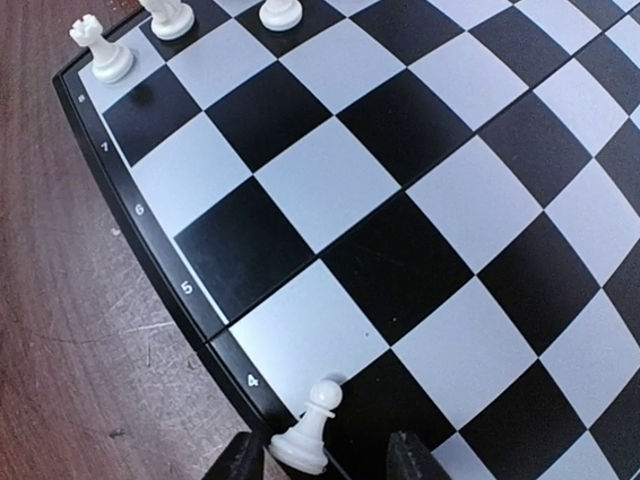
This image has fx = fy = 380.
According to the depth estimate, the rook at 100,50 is 11.6 cm from the camera.
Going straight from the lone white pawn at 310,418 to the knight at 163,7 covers 14.6 cm.
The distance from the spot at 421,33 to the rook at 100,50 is 11.9 cm.
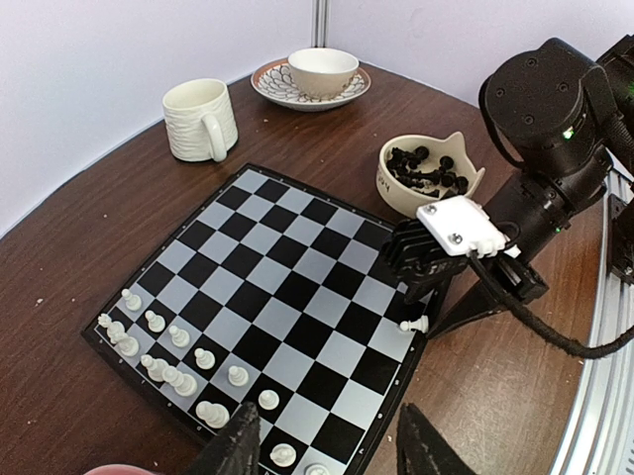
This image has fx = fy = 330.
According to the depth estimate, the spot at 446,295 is 31.9 cm from the camera.
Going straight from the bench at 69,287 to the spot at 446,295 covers 41.3 cm.
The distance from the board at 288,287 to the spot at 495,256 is 17.9 cm.
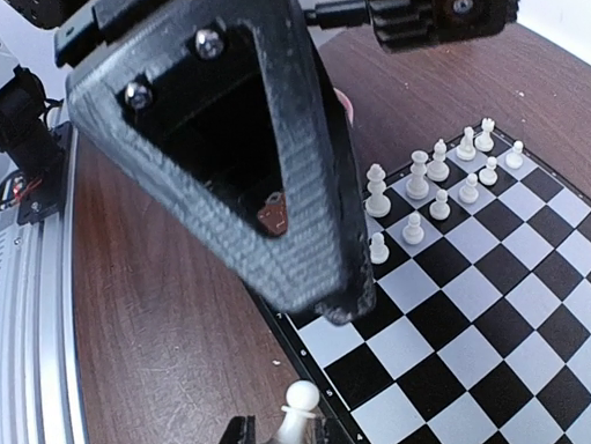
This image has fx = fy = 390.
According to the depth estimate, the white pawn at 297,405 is 9.0 cm from the camera.
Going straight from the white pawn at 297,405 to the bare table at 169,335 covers 21.5 cm.
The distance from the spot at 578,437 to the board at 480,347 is 9.0 cm.
